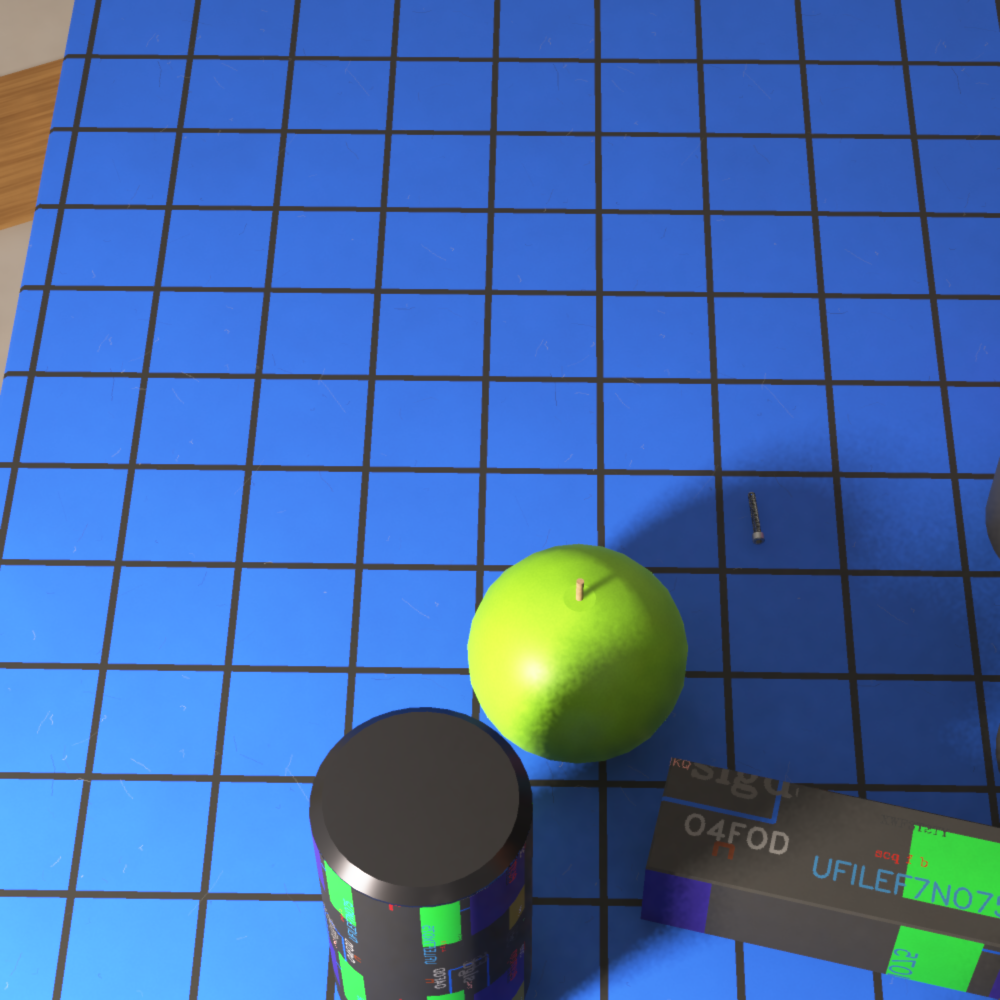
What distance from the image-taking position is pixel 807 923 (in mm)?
749

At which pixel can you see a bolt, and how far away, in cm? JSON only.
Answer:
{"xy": [755, 520], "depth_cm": 87.0}

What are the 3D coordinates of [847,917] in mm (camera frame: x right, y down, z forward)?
(113, 135, 739)

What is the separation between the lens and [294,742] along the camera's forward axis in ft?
2.688

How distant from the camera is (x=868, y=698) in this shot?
2.717 feet

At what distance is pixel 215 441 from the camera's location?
89.9 centimetres

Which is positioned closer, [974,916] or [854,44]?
[974,916]

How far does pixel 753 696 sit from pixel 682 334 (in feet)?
0.564

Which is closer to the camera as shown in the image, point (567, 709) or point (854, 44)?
point (567, 709)

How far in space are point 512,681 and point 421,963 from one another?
0.388 feet

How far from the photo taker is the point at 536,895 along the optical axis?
78.3 centimetres

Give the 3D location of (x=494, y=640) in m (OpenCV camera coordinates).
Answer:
(-0.002, 0.048, 0.775)

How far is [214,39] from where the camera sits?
1032 millimetres

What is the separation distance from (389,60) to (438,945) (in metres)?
0.480

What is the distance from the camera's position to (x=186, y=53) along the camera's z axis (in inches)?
40.42

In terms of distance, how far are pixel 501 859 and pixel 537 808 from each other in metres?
0.145

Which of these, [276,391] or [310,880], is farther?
[276,391]

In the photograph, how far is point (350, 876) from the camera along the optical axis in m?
0.656
